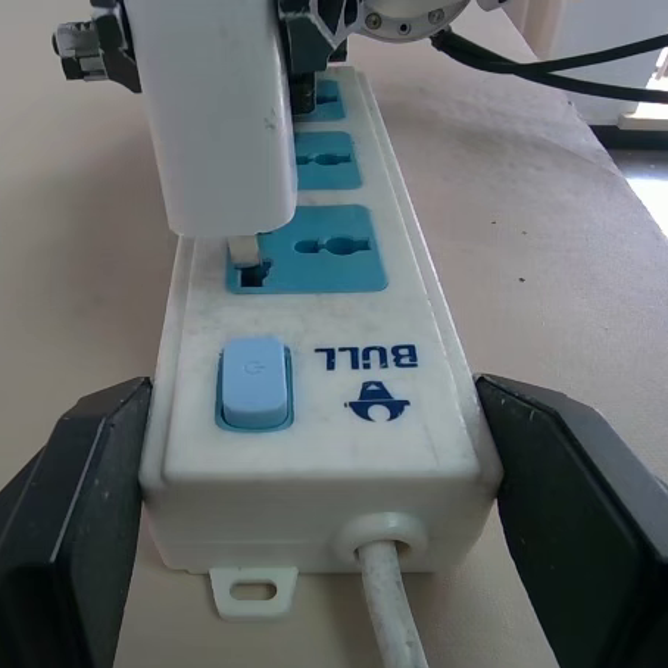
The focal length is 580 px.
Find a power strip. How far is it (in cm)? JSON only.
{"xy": [374, 449], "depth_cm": 9.1}
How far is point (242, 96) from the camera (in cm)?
9.1
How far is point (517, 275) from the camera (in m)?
0.169
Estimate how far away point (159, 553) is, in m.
0.113
